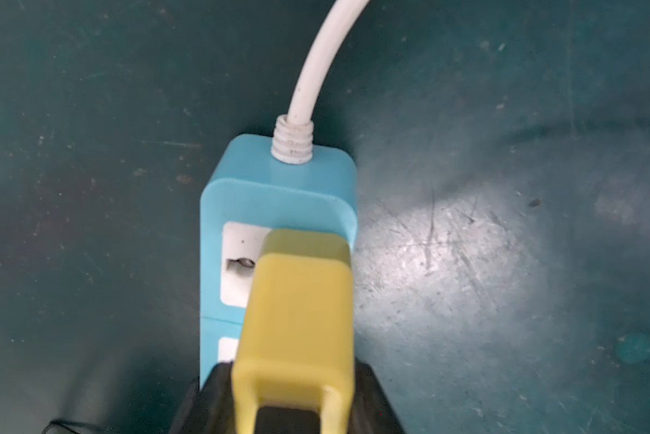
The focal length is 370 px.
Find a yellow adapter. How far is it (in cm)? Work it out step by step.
Pixel: (294, 363)
Endpoints: (239, 343), (354, 364)
Size in the image = sqrt((354 - 239)**2 + (364 - 343)**2) = 117 px
True size ~ 2.3 cm
Depth = focal length * true size / size in the image = 370 * 2.3 / 117 = 7.3 cm
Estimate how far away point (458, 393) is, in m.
0.169
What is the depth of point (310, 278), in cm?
8.6
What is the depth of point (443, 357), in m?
0.162
